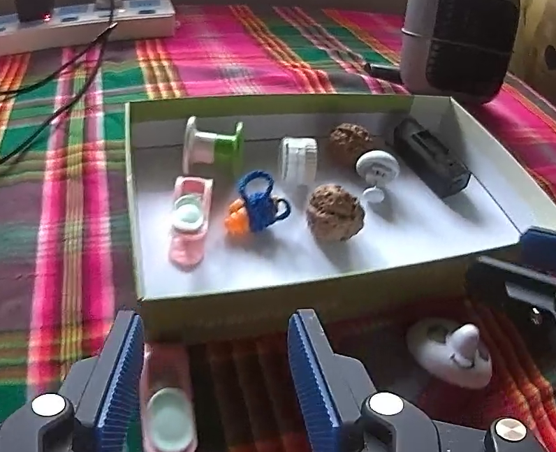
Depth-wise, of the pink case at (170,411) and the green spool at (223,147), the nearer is the pink case.
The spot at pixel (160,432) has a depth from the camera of 12.5 centimetres.
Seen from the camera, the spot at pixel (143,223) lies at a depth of 21.5 centimetres.
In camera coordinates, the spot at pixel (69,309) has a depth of 17.3 centimetres.
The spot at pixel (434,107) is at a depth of 30.9 centimetres.
